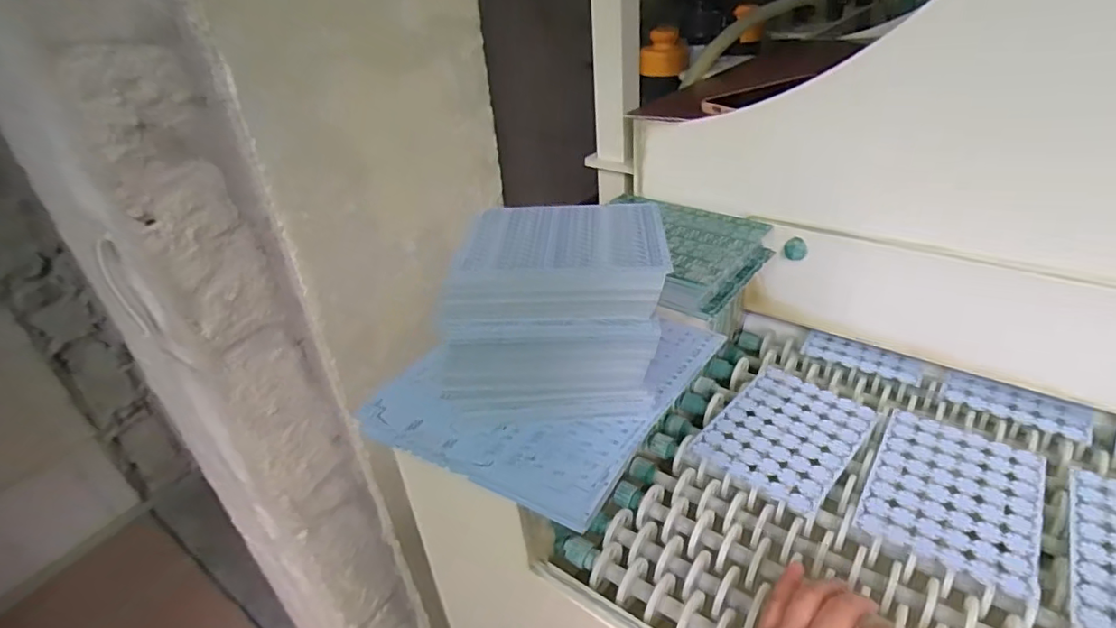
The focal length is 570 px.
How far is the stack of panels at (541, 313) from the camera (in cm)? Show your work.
Opposite edges: (438, 321), (659, 321)
True size ≈ 16.0 cm
Apparent size = 659 - 438 = 221 px
Depth = focal length * true size / apparent size = 570 * 16.0 / 221 = 41.3 cm
